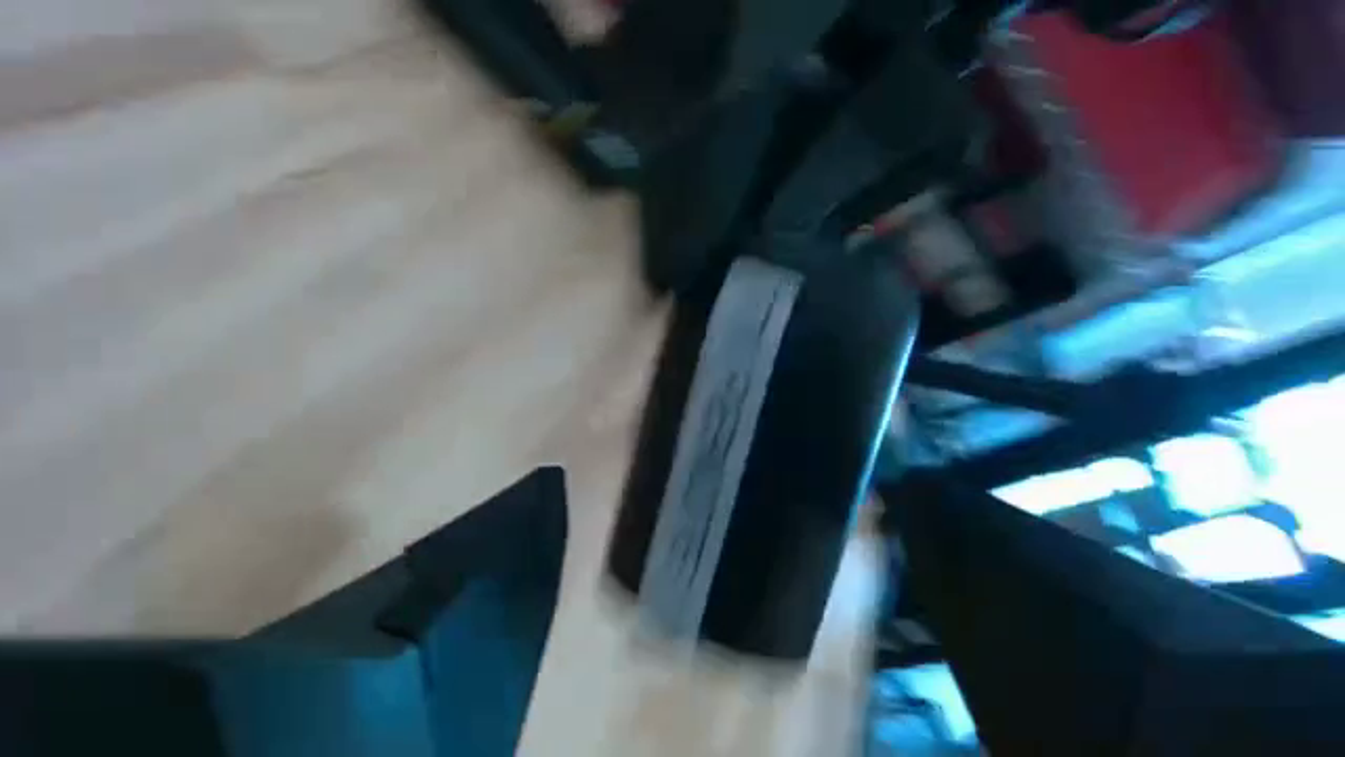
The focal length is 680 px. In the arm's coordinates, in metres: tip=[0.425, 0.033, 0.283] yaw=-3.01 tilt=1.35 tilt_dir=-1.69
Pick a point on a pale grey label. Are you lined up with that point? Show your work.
Pale grey label: at (721, 438)
Going straight down, the gripper lands at: (677, 538)
Gap right in the image ≈ -0.003 m
Gap up in the image ≈ 0.013 m
Image right, in the arm's axes = (cos(yaw), sin(yaw)) = (cos(-3.01), sin(-3.01)) = (-0.991, -0.131)
Image up, in the arm's axes = (-sin(yaw), cos(yaw)) = (0.131, -0.991)
Move = gap right * image right + gap up * image up = -0.003 * (-0.991, -0.131) + 0.013 * (0.131, -0.991) = (0.005, -0.012) m
Target = tip + move = (0.425, 0.033) + (0.005, -0.012) = (0.430, 0.021) m
Distance to move = sqrt(0.005^2 + (-0.012)^2) = 0.013 m
Lined up (within 0.02 m)? 0.013 < 0.02, so yes
